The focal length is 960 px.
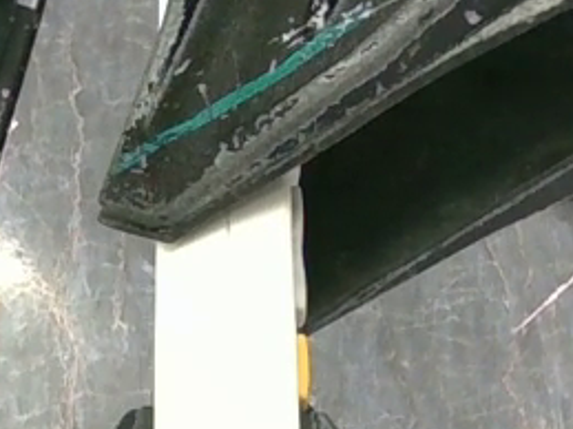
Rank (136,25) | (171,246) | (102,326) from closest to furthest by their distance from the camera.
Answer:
1. (171,246)
2. (102,326)
3. (136,25)

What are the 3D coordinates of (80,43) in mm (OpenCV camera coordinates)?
(-108, -88, 503)

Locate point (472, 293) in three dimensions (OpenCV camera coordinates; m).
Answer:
(0.102, 0.045, 0.535)

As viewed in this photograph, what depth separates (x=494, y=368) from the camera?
0.526m

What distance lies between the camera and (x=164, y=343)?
12.6 centimetres

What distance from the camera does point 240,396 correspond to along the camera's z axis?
4.80 inches

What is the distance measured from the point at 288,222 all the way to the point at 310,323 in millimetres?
32

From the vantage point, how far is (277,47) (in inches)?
5.01

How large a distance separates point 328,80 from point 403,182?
45 mm

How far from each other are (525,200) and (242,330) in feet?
0.185

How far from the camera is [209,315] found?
127 mm

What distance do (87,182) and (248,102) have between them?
1.210ft

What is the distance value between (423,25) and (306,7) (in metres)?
0.017

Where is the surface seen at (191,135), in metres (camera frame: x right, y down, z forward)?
(-0.013, -0.010, 0.129)

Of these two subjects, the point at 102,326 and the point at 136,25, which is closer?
the point at 102,326

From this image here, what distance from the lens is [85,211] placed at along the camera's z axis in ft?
1.569

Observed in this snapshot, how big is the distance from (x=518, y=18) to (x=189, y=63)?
0.142 feet

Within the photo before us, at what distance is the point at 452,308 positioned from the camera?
0.528 metres

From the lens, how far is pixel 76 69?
1.634 feet

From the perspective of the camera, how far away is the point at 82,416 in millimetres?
449

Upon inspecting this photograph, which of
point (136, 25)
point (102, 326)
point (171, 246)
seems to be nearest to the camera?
point (171, 246)
